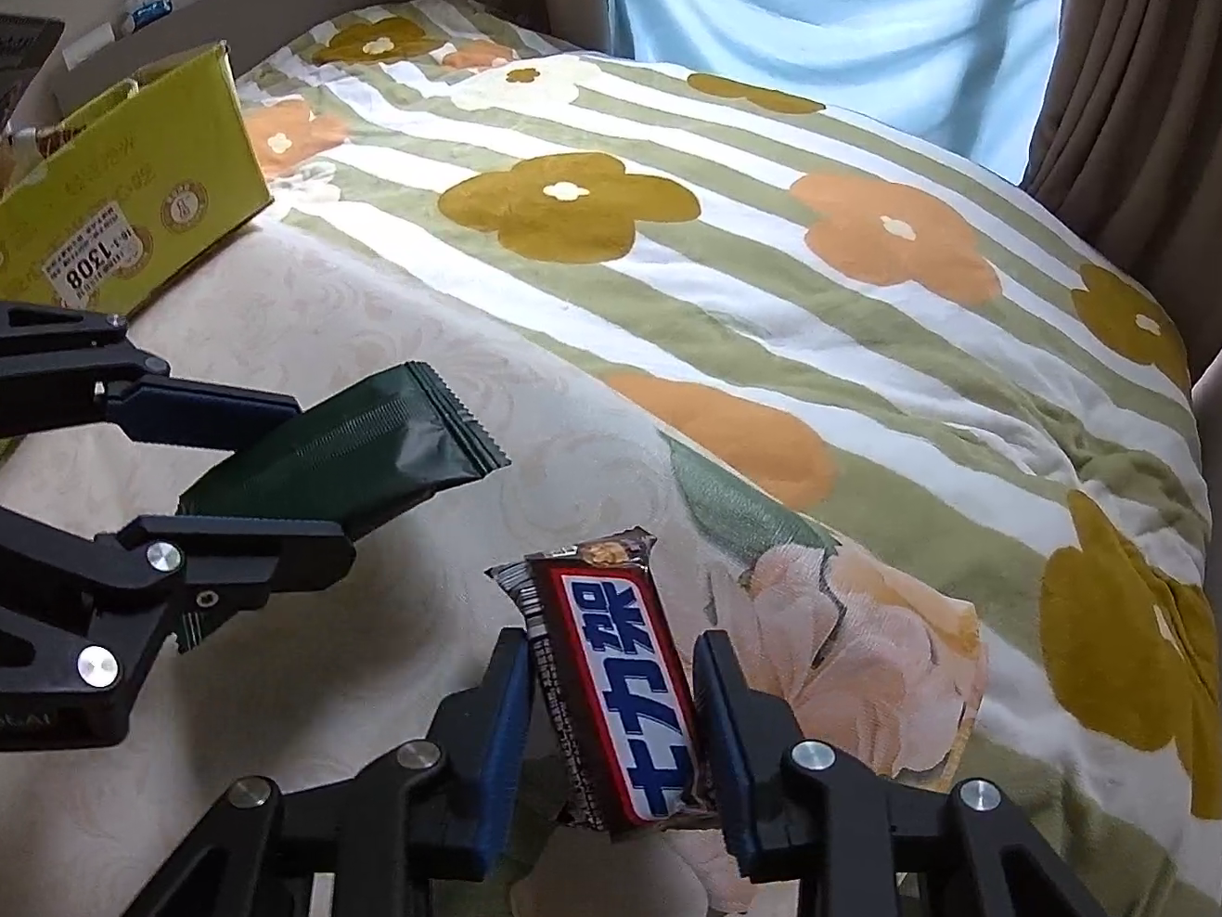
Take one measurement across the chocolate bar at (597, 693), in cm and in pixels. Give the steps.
Actual size: about 2.8 cm
Opposite edges: (547, 707), (683, 672)
Apparent size = sqrt((683 - 547)^2 + (707 - 672)^2) = 140 px
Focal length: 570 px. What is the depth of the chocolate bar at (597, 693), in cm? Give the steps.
Depth = focal length * actual size / apparent size = 570 * 2.8 / 140 = 11.4 cm
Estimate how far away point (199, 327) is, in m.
0.224
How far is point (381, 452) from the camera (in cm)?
13.2
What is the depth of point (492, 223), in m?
0.562
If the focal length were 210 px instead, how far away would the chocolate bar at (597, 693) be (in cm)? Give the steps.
Depth = focal length * actual size / apparent size = 210 * 2.8 / 140 = 4.2 cm
